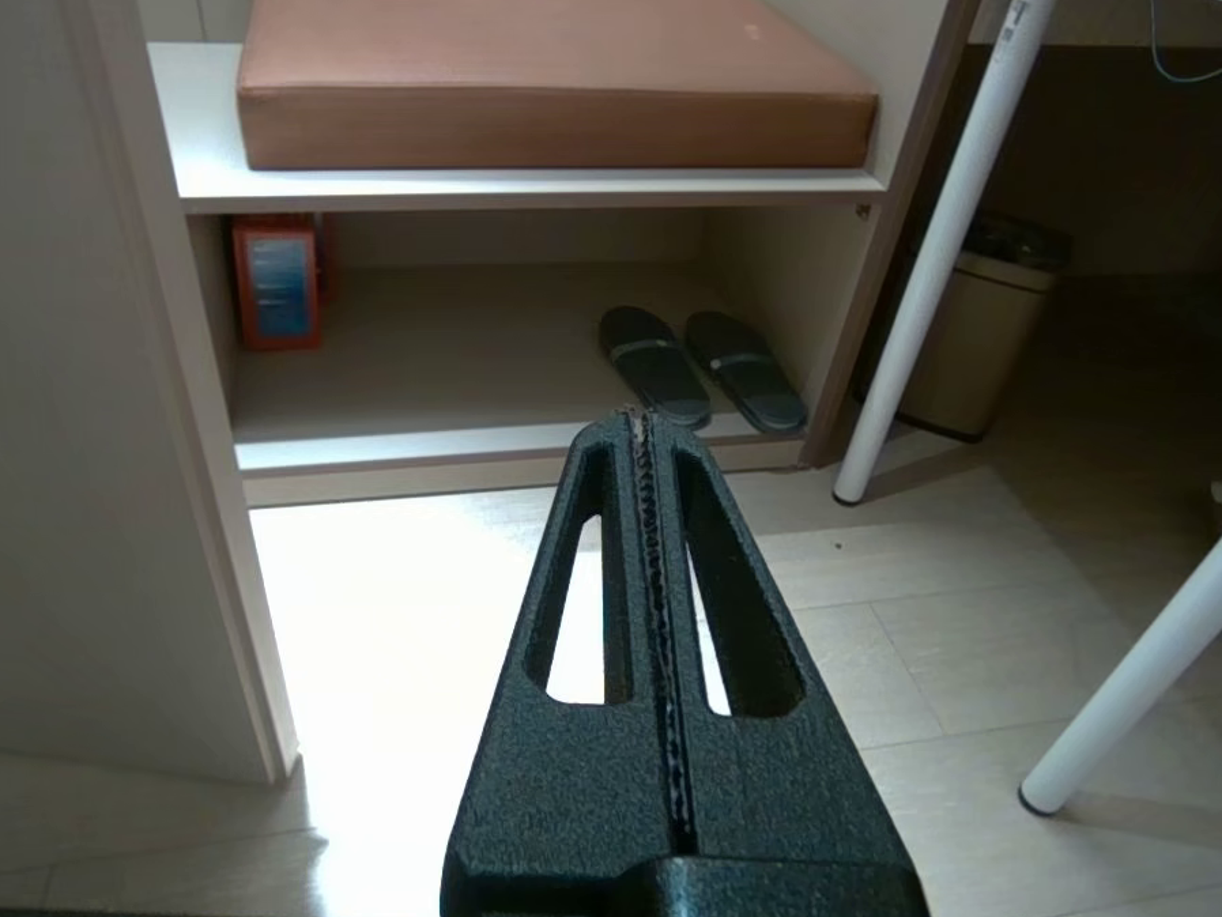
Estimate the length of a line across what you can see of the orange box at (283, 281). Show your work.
Physical size ≈ 11.1 cm
Edge pixels: (236, 285), (320, 279)
Apparent size = sqrt((320 - 236)^2 + (285 - 279)^2) = 84 px
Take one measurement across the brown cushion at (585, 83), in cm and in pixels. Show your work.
Physical size ≈ 68.6 cm
Edge pixels: (237, 83), (871, 83)
Apparent size = 871 - 237 = 634 px
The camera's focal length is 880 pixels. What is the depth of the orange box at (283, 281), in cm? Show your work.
Depth = focal length * physical size / apparent size = 880 * 11.1 / 84 = 116.3 cm
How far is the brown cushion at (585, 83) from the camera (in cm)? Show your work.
Depth = focal length * physical size / apparent size = 880 * 68.6 / 634 = 95.2 cm
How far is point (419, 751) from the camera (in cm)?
89.6
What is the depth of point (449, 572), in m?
1.06
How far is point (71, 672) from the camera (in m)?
0.74
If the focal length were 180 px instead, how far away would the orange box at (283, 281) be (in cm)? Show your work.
Depth = focal length * physical size / apparent size = 180 * 11.1 / 84 = 23.8 cm
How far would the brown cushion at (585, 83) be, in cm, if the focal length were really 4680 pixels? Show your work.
Depth = focal length * physical size / apparent size = 4680 * 68.6 / 634 = 506.4 cm
